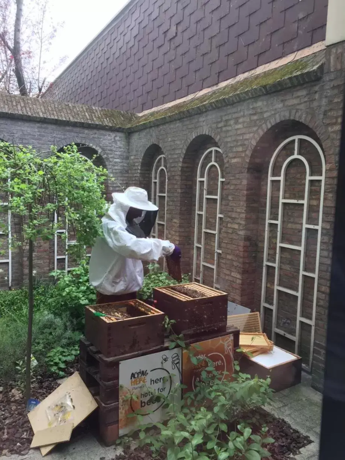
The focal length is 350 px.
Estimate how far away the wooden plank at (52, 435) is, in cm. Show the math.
Edge pixels: (31, 441), (72, 430)
Real span parallel to the image plane ≈ 36.1 cm
Span in the image = √((72 - 31)² + (441 - 430)²) = 42 px
Distance = focal length × real span / span in the image = 350 × 36.1 / 42 = 300.8 cm
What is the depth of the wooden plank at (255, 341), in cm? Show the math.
Edge pixels: (239, 338), (271, 342)
Real span parallel to the image plane ≈ 41.6 cm
Span in the image = √((271 - 239)² + (342 - 338)²) = 32 px
Distance = focal length × real span / span in the image = 350 × 41.6 / 32 = 455.0 cm
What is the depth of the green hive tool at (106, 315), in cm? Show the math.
Edge pixels: (93, 312), (121, 319)
Real span parallel to the image plane ≈ 26.6 cm
Span in the image = √((121 - 93)² + (319 - 312)²) = 29 px
Distance = focal length × real span / span in the image = 350 × 26.6 / 29 = 321.0 cm
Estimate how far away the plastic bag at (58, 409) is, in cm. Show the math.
Edge pixels: (48, 424), (74, 405)
Real span parallel to the image plane ≈ 29.4 cm
Span in the image = √((74 - 48)² + (424 - 405)²) = 32 px
Distance = focal length × real span / span in the image = 350 × 29.4 / 32 = 321.6 cm
